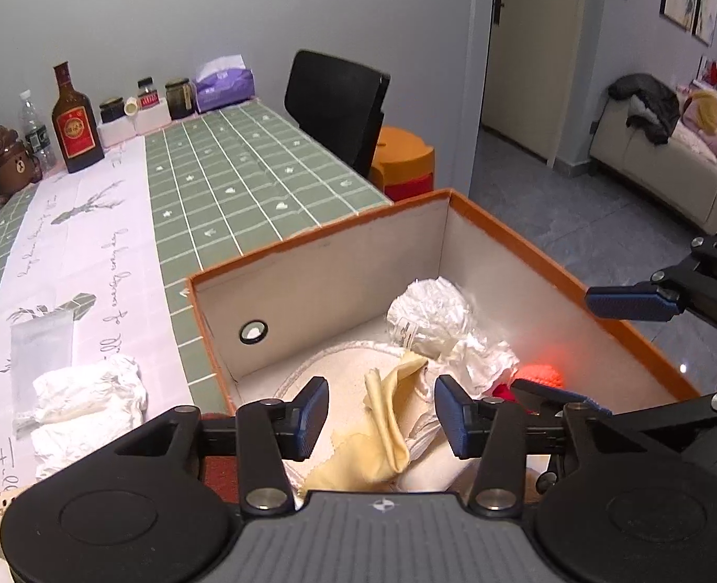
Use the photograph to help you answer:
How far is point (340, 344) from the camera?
335 mm

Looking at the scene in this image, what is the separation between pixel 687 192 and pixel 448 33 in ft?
5.321

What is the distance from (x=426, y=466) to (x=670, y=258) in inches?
80.89

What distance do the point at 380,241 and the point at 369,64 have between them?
3.361 feet

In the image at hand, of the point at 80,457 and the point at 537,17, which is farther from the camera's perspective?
the point at 537,17

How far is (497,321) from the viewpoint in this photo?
0.313 metres

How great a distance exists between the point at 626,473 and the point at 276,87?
45.13 inches

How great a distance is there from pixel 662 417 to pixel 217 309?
0.253 m

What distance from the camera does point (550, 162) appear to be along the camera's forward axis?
7.180 feet

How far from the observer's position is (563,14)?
1.624 meters

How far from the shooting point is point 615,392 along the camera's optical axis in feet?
0.695

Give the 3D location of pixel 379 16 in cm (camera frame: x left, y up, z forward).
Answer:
(-5.0, 83.6, 97.6)

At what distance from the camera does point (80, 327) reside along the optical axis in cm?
35.4

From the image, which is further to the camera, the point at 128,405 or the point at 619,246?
the point at 619,246

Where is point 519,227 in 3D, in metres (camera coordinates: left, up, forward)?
(-0.762, 0.307, 1.726)

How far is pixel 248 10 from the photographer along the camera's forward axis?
0.795 m

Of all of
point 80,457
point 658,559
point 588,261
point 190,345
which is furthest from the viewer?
point 588,261

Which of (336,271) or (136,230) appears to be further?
(136,230)

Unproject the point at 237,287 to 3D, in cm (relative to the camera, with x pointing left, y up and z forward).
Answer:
(8.1, 0.2, 25.3)

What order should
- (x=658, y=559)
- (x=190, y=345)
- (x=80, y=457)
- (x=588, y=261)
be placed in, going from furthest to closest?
(x=588, y=261) > (x=190, y=345) > (x=80, y=457) > (x=658, y=559)

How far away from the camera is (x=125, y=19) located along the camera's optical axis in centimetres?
64.6

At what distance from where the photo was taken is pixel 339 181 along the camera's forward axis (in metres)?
0.538

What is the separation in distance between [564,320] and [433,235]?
0.132 m
